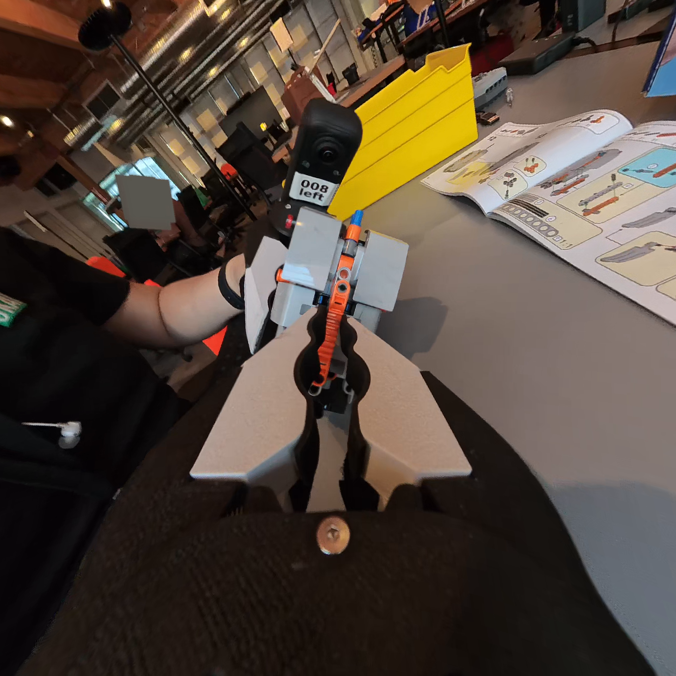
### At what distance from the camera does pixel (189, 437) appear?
7.2 centimeters

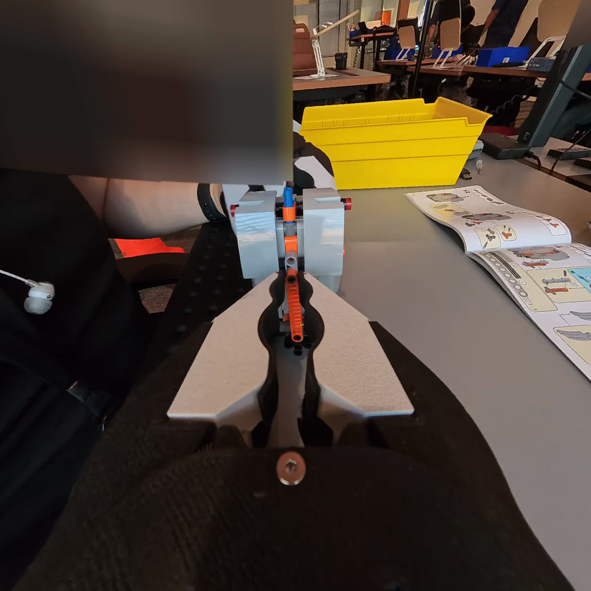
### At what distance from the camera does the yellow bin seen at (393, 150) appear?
39.8 centimeters

